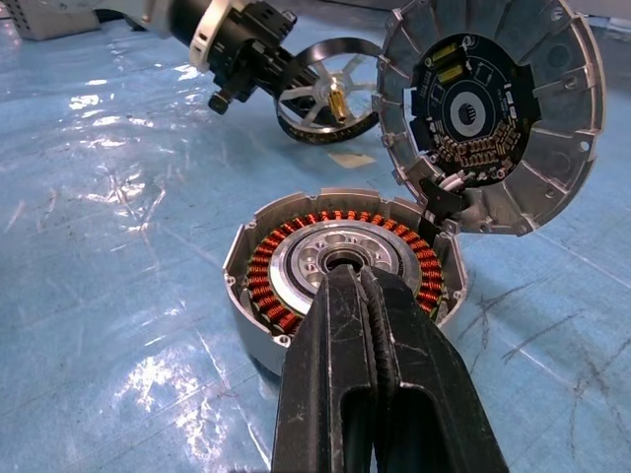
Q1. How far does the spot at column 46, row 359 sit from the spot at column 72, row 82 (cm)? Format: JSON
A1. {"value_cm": 41}

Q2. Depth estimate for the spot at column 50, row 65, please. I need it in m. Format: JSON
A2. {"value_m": 0.52}

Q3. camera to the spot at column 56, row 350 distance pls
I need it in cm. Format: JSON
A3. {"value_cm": 17}

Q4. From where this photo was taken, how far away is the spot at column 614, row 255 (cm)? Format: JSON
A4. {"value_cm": 20}

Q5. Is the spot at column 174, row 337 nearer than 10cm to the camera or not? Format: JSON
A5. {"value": false}

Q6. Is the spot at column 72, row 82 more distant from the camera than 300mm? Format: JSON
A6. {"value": true}

